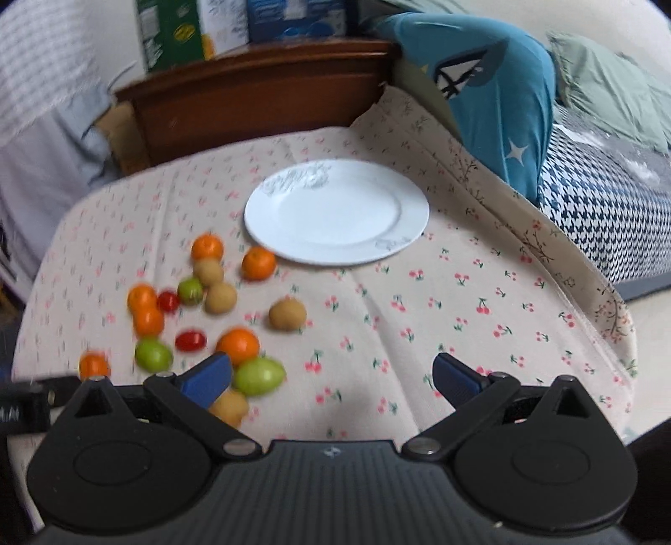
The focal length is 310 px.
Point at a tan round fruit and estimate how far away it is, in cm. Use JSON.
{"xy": [287, 315], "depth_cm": 23.2}
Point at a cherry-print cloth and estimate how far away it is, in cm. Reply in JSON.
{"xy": [492, 288], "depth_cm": 26.2}
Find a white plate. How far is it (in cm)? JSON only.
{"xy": [336, 211], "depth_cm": 34.3}
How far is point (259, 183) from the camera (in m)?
0.396
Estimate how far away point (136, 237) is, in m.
0.336
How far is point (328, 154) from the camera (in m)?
0.447
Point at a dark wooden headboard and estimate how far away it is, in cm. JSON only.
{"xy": [280, 87], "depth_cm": 43.8}
